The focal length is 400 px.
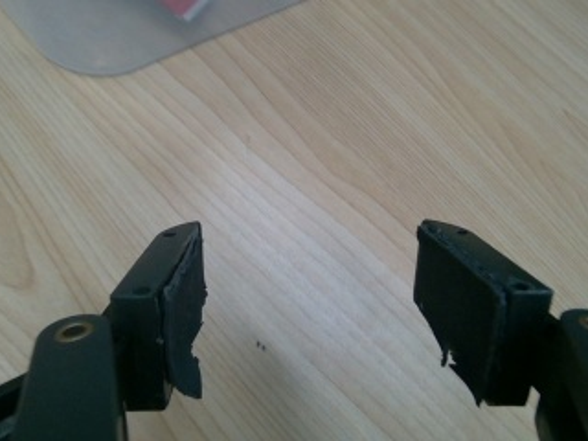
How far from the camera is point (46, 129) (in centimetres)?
15.3

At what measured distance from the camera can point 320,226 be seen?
17.2 cm

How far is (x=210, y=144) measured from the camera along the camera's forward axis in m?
0.172

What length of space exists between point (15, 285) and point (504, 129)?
0.814ft

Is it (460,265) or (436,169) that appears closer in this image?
(460,265)

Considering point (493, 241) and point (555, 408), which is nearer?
point (555, 408)

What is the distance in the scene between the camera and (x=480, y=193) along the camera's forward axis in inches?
8.16

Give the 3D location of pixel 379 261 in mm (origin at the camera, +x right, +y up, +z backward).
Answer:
(36, -18, -173)

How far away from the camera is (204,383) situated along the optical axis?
134 mm

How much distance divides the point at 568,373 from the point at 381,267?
4.36 inches

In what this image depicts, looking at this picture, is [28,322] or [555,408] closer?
[555,408]

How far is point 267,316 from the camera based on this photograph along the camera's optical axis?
150 mm

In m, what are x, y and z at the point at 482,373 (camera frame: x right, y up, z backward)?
(0.035, -0.028, -0.075)

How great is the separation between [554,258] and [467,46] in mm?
142

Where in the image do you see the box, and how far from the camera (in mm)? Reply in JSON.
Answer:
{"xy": [118, 30], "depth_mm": 182}

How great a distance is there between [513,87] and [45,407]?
0.285 metres

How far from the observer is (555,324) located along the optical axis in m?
0.069

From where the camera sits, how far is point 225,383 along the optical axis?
0.446 feet
